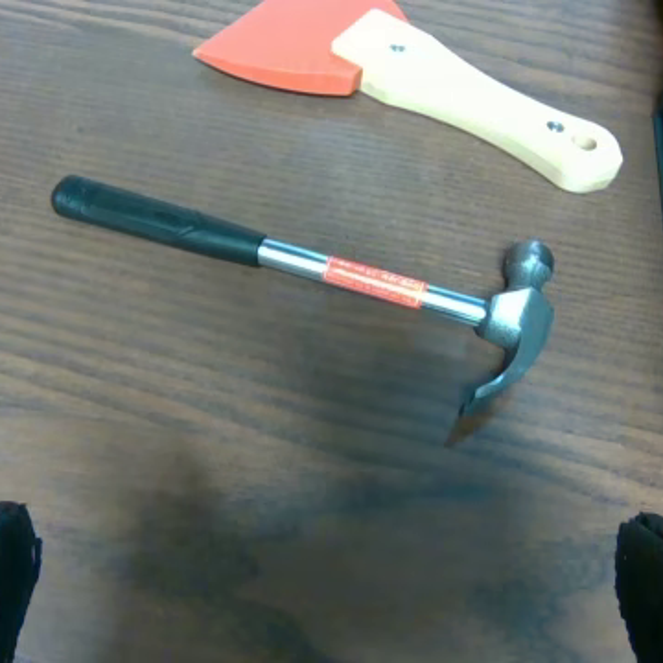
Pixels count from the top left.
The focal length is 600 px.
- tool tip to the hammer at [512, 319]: 0.122 metres
